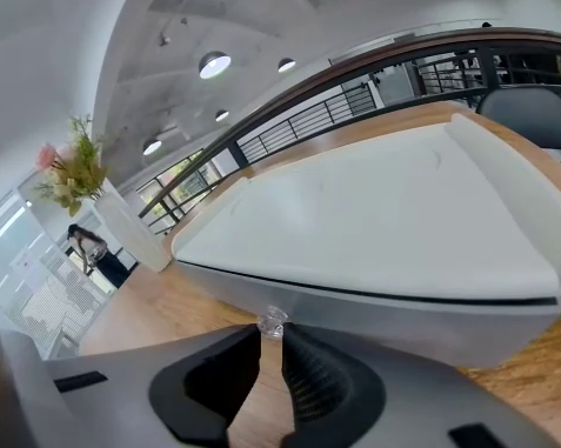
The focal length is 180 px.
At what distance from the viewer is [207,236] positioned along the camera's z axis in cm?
15.2

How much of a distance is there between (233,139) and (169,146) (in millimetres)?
5072

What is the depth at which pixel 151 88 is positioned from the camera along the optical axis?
3001 millimetres

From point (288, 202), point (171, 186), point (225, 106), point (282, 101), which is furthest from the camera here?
point (225, 106)

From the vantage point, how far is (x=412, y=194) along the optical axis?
0.265 ft

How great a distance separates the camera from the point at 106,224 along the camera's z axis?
279mm

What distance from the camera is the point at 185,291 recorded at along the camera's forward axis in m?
0.260

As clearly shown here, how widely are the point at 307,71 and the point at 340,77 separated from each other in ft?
18.277

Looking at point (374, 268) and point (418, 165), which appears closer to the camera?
point (374, 268)

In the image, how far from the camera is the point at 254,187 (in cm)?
18.9

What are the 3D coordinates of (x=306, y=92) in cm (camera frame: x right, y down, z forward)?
(11.7, -57.2, 67.4)

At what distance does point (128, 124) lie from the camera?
3.219 metres

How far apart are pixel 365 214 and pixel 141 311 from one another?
1.381ft

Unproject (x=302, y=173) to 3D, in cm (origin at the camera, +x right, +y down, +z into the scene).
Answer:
(2.0, -4.6, 15.7)

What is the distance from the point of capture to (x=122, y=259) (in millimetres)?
3065

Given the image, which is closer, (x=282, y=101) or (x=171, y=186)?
(x=282, y=101)

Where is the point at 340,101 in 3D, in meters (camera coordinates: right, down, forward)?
(1.864, -3.764, 4.767)

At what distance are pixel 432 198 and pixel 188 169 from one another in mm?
1468

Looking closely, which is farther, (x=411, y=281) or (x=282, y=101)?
(x=282, y=101)

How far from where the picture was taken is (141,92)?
9.366 feet

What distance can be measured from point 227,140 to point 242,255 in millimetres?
1036

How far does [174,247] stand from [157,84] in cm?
521.2

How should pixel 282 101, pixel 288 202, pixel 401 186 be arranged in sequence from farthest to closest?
pixel 282 101, pixel 288 202, pixel 401 186
